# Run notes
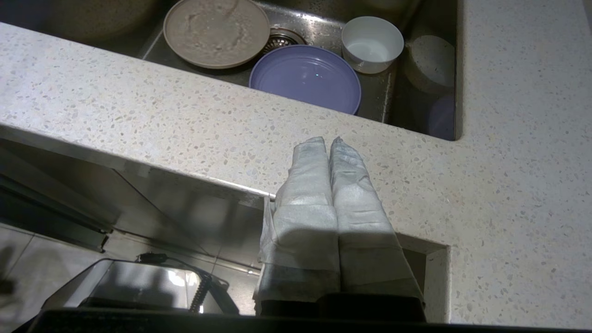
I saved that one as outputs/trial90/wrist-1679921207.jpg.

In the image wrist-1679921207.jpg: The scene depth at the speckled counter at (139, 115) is 239 mm.
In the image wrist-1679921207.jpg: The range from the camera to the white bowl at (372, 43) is 557 mm.
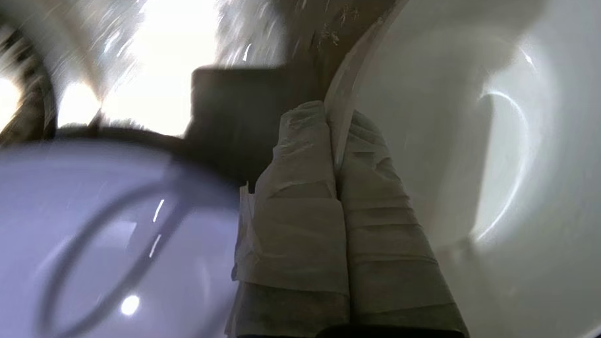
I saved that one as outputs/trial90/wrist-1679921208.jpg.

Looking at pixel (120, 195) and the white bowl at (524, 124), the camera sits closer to pixel (120, 195).
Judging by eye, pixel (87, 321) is 167 mm from the camera.
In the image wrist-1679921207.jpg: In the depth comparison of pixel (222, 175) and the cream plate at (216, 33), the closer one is pixel (222, 175).
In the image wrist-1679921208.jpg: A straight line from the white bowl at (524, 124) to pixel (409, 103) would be 53 mm long.
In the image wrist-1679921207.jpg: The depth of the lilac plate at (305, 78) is 532 mm.
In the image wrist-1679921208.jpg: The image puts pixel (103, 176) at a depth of 147 mm.
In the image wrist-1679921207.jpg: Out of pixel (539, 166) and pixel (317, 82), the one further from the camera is pixel (317, 82).
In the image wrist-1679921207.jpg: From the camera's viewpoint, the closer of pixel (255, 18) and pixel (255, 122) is pixel (255, 122).
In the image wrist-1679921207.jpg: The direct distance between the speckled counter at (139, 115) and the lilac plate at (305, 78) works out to 346 mm.
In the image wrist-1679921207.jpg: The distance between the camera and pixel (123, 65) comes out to 258 mm.
